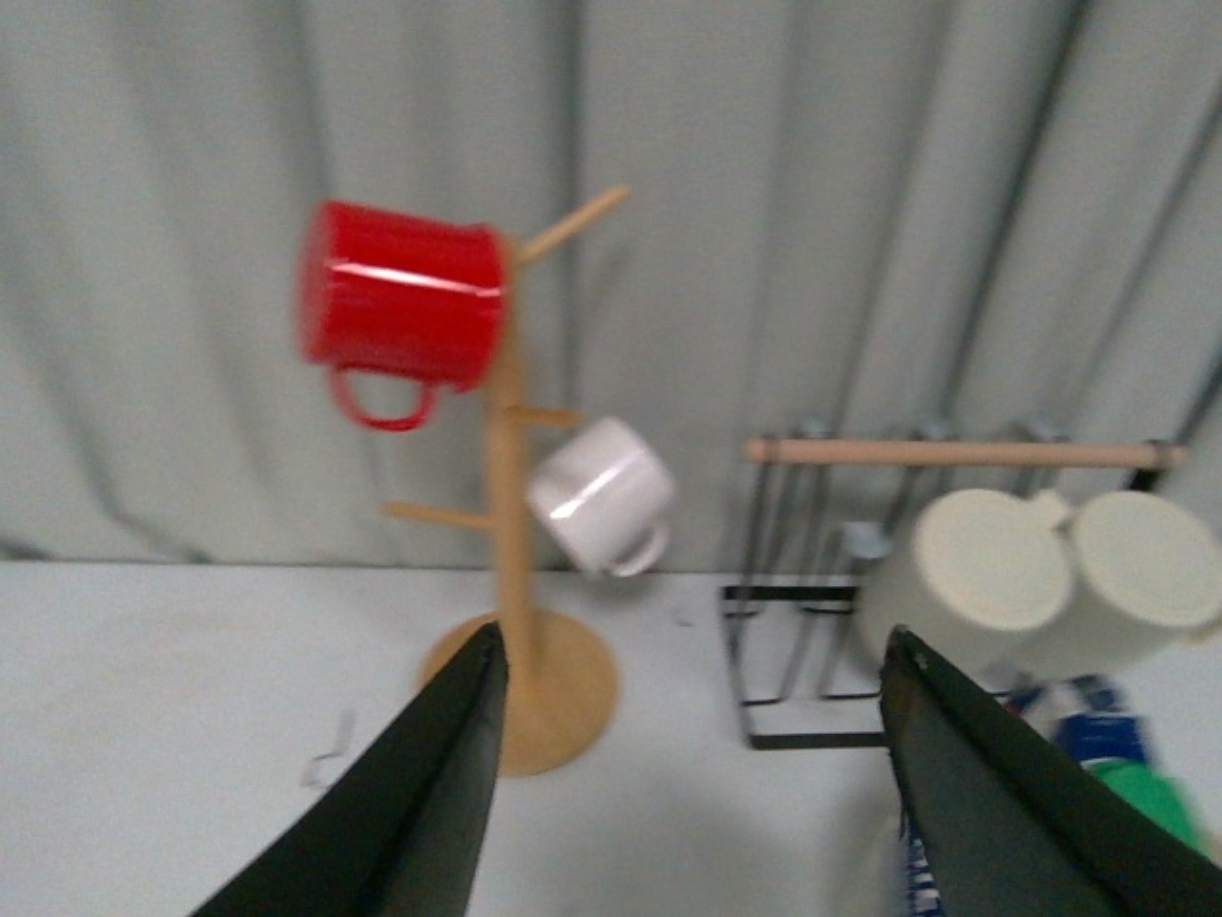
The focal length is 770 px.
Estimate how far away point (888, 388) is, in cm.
46.2
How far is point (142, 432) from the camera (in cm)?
47.2
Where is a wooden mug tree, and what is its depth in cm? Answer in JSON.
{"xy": [562, 667], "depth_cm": 48.6}
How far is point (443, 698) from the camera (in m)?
0.083
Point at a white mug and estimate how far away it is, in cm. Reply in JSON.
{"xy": [600, 491], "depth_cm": 40.0}
